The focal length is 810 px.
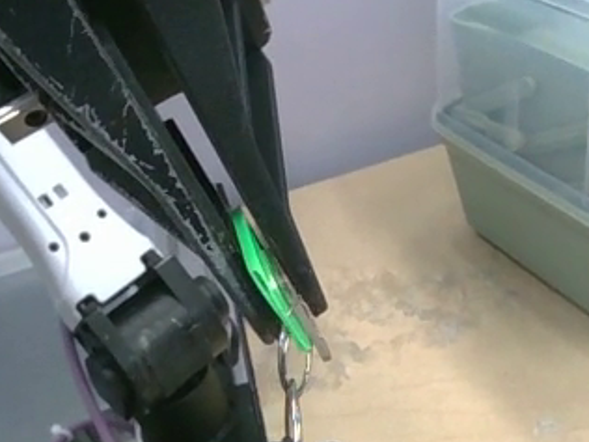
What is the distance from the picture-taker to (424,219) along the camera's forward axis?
70.9 centimetres

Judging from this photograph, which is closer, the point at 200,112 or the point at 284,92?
the point at 200,112

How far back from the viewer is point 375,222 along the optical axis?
72.2 centimetres

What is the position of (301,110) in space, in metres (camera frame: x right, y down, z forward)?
(0.007, -0.103, 0.781)

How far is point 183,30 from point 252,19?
0.053 metres

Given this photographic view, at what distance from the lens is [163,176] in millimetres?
168

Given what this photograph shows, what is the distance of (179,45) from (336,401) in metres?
0.445

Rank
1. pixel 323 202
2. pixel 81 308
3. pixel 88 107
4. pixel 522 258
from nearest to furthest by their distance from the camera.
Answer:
pixel 88 107, pixel 81 308, pixel 522 258, pixel 323 202

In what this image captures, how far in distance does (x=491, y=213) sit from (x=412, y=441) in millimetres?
192

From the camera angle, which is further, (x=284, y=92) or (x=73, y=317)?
(x=284, y=92)

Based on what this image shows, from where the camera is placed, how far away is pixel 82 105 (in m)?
0.164

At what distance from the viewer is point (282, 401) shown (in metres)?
0.587

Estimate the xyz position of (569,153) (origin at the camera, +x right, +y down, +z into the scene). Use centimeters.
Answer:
(17.0, -4.1, 50.0)

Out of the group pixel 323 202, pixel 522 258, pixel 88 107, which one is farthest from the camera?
pixel 323 202

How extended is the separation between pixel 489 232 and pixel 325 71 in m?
0.224

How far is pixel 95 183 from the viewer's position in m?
0.492

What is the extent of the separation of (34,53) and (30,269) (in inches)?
25.95

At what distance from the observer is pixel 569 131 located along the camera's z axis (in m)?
0.493

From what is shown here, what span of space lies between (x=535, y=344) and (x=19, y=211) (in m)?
0.359

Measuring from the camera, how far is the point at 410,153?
78.7 centimetres

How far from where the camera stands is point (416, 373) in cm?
57.8

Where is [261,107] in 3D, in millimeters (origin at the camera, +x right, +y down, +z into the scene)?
(-8, -29, 209)

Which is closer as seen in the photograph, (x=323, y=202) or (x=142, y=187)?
(x=142, y=187)
